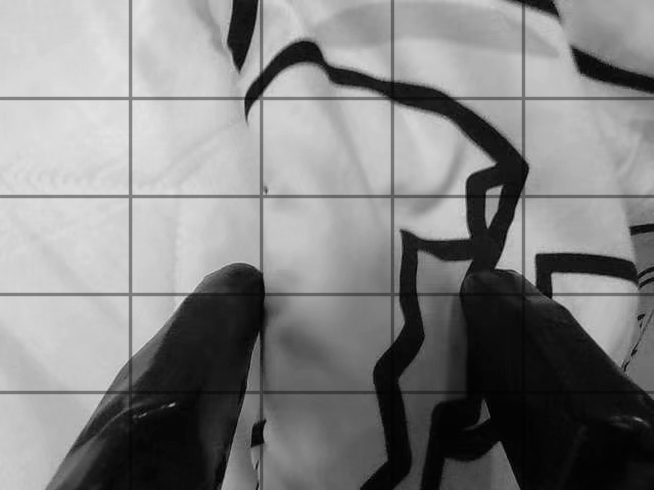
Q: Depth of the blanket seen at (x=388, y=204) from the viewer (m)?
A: ~0.098 metres
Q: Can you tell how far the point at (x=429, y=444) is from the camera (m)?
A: ~0.090 metres
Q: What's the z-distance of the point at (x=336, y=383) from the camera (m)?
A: ~0.086 metres
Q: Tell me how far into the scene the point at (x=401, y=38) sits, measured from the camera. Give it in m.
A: ~0.098 metres
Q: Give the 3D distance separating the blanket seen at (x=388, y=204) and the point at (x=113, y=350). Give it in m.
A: ~0.083 metres
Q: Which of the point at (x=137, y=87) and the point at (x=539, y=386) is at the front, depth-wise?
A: the point at (x=539, y=386)
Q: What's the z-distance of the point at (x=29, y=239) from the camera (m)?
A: ~0.112 metres
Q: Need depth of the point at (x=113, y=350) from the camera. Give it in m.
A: ~0.112 metres
